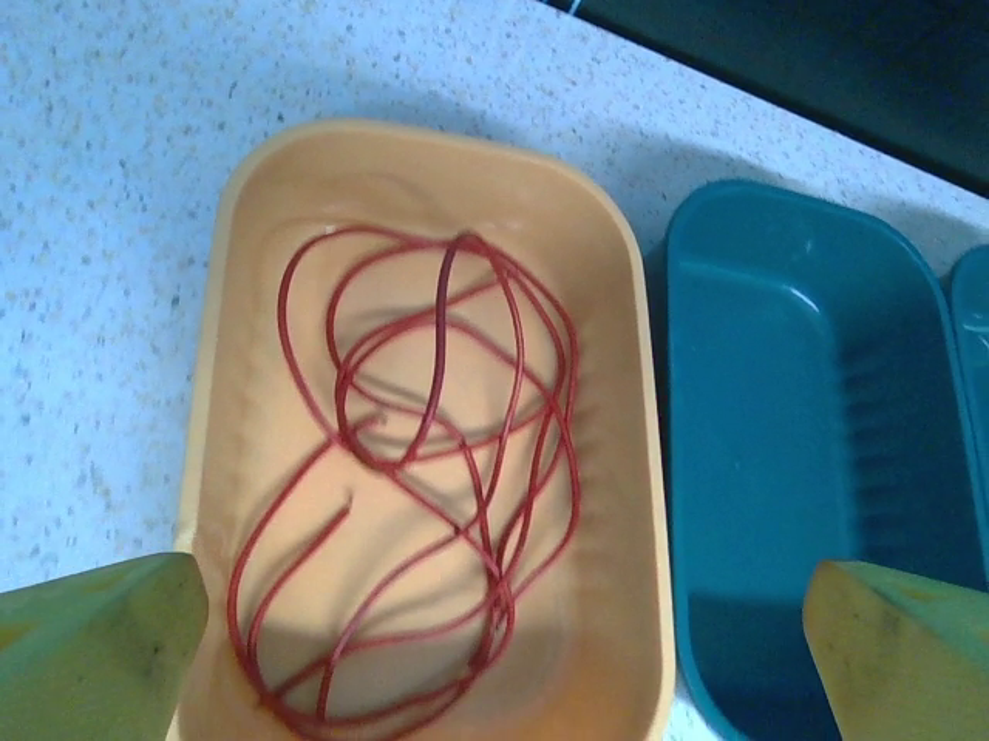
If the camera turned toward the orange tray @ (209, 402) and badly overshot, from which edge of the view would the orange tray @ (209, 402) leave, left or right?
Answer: right
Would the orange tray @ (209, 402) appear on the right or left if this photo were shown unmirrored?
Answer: left
